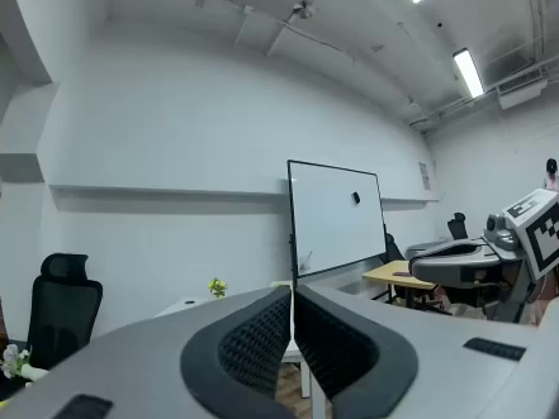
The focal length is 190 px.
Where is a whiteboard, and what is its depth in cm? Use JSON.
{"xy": [335, 232], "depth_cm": 158.6}
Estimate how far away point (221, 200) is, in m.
1.446
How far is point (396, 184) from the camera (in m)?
2.659
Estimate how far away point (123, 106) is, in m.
1.039
